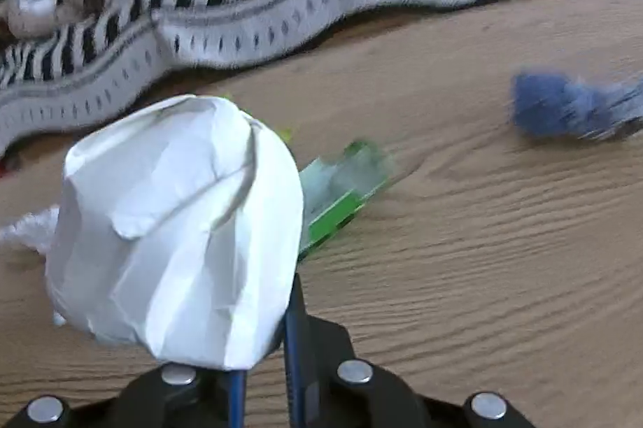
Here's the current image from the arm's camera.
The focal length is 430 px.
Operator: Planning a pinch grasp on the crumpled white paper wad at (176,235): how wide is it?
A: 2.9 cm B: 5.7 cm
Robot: B
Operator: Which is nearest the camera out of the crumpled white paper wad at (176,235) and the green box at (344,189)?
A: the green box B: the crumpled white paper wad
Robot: B
